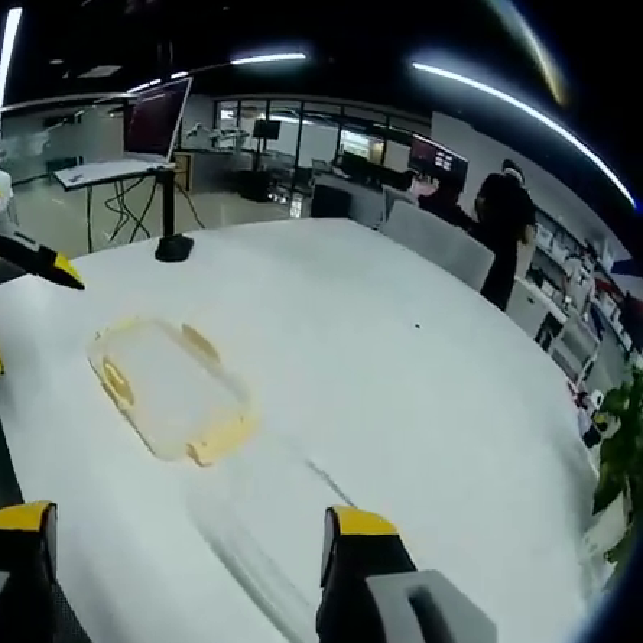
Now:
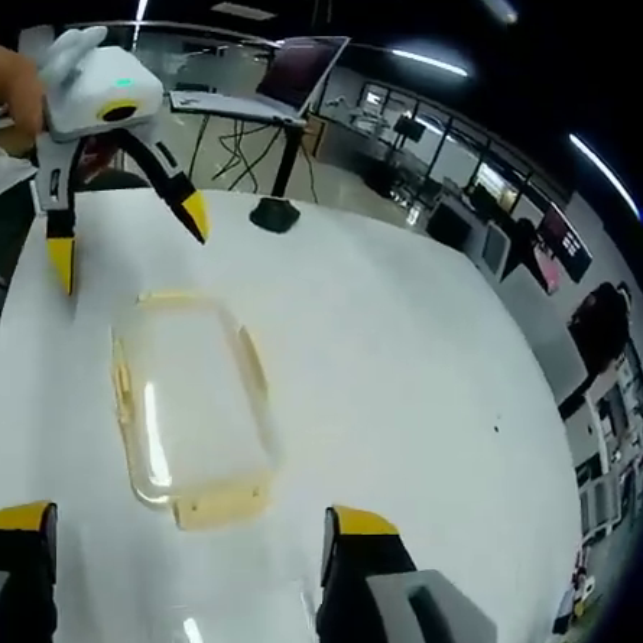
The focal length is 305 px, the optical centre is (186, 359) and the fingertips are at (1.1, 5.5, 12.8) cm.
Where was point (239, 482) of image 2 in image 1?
[228, 417]
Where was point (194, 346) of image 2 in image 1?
[152, 350]
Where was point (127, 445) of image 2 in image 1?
[134, 423]
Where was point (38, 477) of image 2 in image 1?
[74, 473]
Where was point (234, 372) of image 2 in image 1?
[189, 355]
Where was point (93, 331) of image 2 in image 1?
[72, 368]
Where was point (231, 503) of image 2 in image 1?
[230, 431]
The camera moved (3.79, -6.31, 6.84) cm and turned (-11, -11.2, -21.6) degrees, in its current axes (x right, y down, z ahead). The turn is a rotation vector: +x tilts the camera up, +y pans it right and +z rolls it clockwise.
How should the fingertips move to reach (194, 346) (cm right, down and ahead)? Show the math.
Same point in image 1: (152, 350)
Lens distortion: small
Without the rotation = (152, 350) rotated by (11, 11.2, 21.6) degrees = (228, 291)
Shift in y = 291 - 346 = -55 px
Pixels from centre = 291 - 359 = -68 px
Depth = (focal length * move down - pixels from centre * move ahead) / shift = (305 * (-6.31) - (-68) * 6.84) / (-55) = (-1924.55 - (-465.12)) / (-55) = -1459.43 / (-55) = 26.5 cm
Right of the camera = (x - centre x) * depth / focal length = (194 - 186) * 26.5 / 305 = 0.7 cm
Down from the camera = (y - centre y) * depth / focal length = (346 - 359) * 26.5 / 305 = -1.1 cm
From the fingertips = (right, down, depth) - fingertips = (0.7, -1.1, 26.5) - (1.1, 5.5, 12.8) = (-0.4, -6.6, 13.7) cm
Is that point where the fingertips would close? no
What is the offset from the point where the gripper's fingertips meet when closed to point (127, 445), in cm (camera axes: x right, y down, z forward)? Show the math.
Same point in image 1: (134, 423)
Lens distortion: small
Without the rotation = (134, 423) rotated by (11, 11.2, 21.6) degrees = (185, 352)
Shift in y = 352 - 445 = -93 px
Pixels from centre = 352 - 359 = -7 px
Depth = (focal length * move down - pixels from centre * move ahead) / shift = (305 * (-6.31) - (-7) * 6.84) / (-93) = (-1924.55 - (-47.88)) / (-93) = -1876.67 / (-93) = 20.2 cm
Right of the camera ~ -4.0 cm
Down from the camera ~ 5.9 cm
From the fingertips = (right, down, depth) - fingertips = (-4.0, 5.9, 20.2) - (1.1, 5.5, 12.8) = (-5.1, 0.4, 7.4) cm
Is that point where the fingertips would close? no
